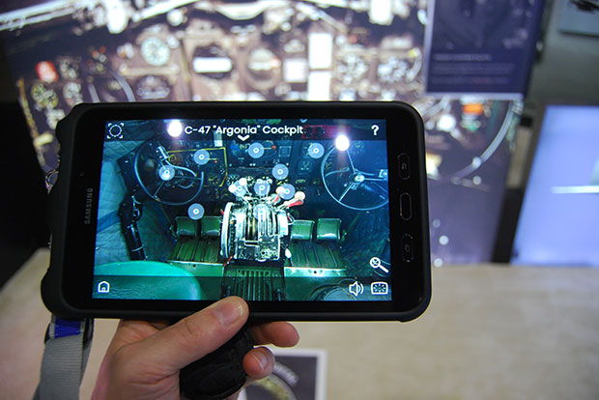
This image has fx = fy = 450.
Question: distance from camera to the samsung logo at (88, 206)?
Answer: approx. 10.7 inches

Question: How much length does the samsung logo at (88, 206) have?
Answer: approx. 0.9 inches

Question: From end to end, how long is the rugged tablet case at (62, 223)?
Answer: approx. 8.8 inches

